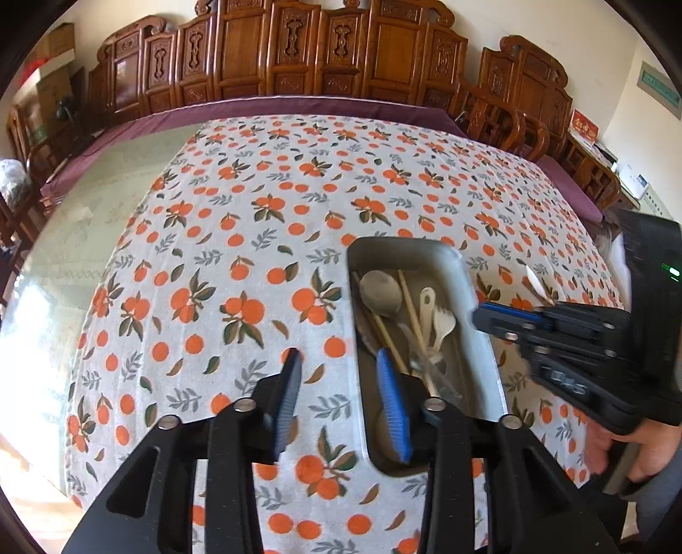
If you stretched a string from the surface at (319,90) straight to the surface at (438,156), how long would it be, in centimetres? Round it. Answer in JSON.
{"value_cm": 84}
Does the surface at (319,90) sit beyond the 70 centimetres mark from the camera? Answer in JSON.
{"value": true}
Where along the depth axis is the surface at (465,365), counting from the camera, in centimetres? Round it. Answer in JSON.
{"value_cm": 23}
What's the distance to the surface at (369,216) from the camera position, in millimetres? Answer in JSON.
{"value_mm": 344}
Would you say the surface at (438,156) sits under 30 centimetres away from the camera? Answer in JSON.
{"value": false}
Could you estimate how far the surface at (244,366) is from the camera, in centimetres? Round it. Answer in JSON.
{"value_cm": 22}
